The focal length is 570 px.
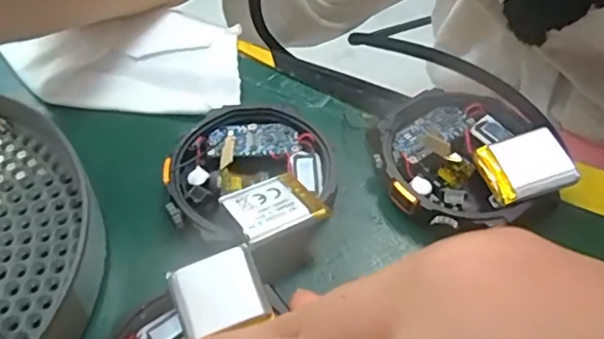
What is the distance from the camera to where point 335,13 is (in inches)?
10.86

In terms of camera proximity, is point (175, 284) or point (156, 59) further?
point (156, 59)

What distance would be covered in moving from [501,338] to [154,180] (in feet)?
0.411

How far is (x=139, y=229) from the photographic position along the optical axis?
0.162 meters

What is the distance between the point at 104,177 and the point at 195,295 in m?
0.059

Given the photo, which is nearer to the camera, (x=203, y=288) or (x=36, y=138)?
(x=203, y=288)

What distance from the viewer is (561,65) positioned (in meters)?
0.254

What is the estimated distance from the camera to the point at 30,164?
16.8 cm

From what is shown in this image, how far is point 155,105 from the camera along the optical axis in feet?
0.631

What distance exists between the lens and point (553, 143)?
16.3 centimetres

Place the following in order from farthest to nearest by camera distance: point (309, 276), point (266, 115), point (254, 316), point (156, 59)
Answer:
point (156, 59), point (266, 115), point (309, 276), point (254, 316)

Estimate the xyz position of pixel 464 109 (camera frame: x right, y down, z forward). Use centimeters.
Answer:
(5.2, -1.9, 18.2)

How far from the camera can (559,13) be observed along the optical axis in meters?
0.209

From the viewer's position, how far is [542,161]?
0.161 meters

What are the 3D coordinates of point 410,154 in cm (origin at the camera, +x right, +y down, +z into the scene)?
(3.3, -0.4, 17.2)

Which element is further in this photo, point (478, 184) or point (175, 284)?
point (478, 184)

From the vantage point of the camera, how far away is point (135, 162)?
0.584 feet

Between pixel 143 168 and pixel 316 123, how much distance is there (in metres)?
0.058

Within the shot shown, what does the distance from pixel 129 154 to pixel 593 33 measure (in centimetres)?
16.7

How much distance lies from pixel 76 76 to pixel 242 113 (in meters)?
0.064

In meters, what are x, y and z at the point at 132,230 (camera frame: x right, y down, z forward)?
(-0.048, 0.017, 0.162)

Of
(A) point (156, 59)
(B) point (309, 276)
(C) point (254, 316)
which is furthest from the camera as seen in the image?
(A) point (156, 59)
